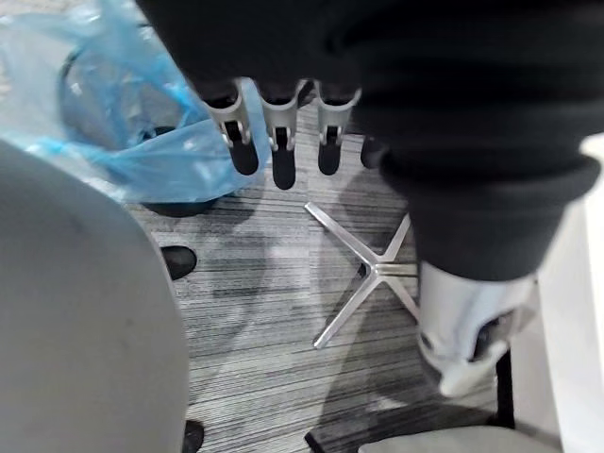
spatial distance the surface at (436, 355) to the surface at (278, 136) ... 11.9 centimeters
lens-to-surface at (47, 369) distance ... 8.6 centimeters
range to the surface at (436, 355) ... 7.3 centimeters
the surface at (278, 136) distance from viewpoint ... 14.6 centimeters
camera-to-surface at (105, 302) distance ... 11.4 centimeters
